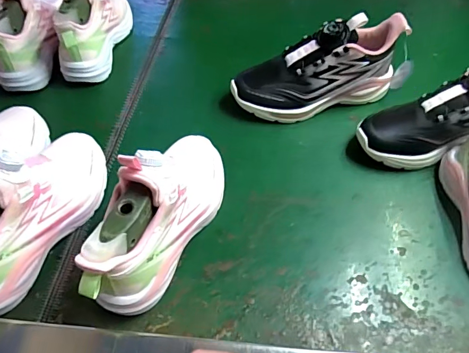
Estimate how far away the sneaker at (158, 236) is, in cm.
41.6
